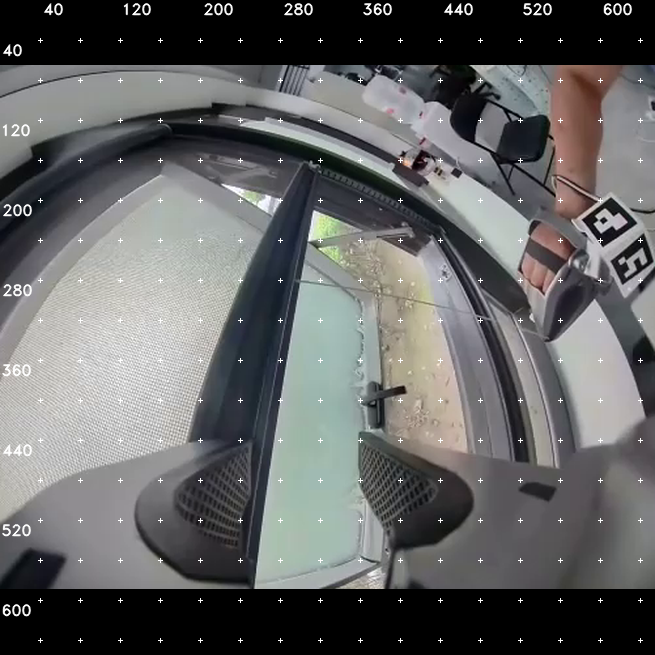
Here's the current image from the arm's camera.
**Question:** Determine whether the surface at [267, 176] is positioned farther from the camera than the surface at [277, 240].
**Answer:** Yes

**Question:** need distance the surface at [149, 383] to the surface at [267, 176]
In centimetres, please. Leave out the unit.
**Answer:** 51.9

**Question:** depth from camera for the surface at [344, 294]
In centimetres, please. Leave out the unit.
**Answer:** 66.8

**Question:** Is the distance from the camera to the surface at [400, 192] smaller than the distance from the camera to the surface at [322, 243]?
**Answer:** Yes

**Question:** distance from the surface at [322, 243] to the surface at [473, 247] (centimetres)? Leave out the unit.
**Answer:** 50.1

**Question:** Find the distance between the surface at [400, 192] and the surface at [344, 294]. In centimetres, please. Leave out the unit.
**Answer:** 34.9

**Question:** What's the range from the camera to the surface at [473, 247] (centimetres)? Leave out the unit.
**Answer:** 56.8

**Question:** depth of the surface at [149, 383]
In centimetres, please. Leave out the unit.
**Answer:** 20.8

